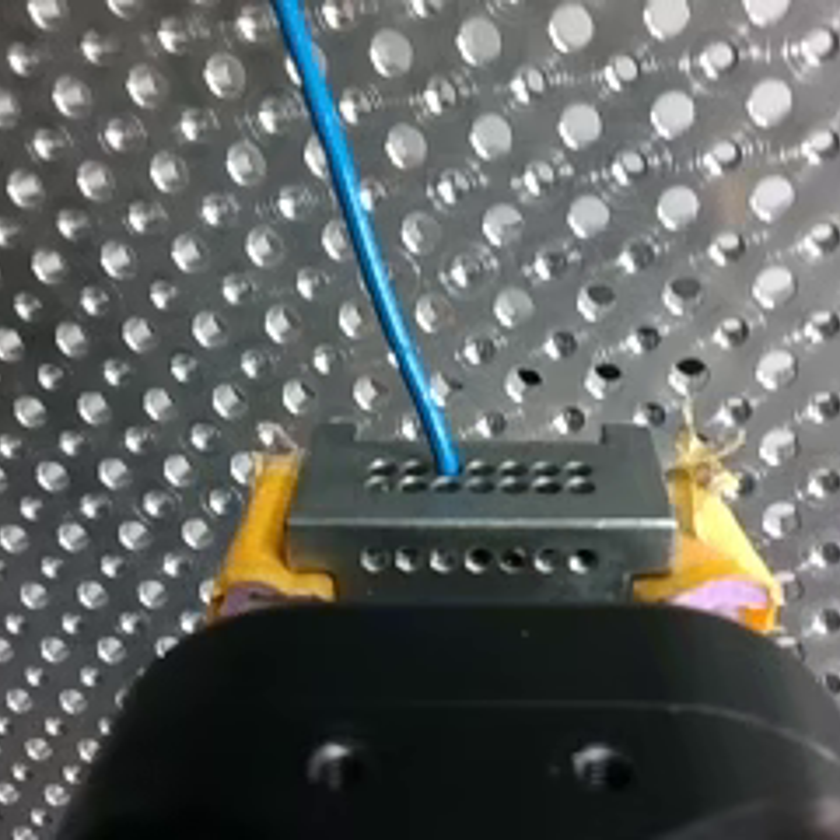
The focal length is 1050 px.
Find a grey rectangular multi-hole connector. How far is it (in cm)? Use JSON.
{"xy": [547, 526], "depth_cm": 11.6}
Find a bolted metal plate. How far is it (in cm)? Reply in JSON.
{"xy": [838, 218], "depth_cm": 22.8}
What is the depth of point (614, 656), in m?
0.084
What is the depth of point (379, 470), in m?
0.125
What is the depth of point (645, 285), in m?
0.242
